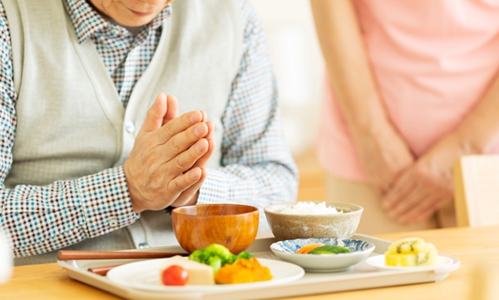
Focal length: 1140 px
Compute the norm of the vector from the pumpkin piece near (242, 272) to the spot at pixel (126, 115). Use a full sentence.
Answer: Between the pumpkin piece near (242, 272) and the spot at pixel (126, 115), the distance is 0.62 m.
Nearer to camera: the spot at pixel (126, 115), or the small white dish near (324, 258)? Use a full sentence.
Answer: Between the spot at pixel (126, 115) and the small white dish near (324, 258), the one that comes first in depth is the small white dish near (324, 258).
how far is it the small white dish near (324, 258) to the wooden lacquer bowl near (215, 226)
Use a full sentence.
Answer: The Euclidean distance from the small white dish near (324, 258) to the wooden lacquer bowl near (215, 226) measures 0.15 m.
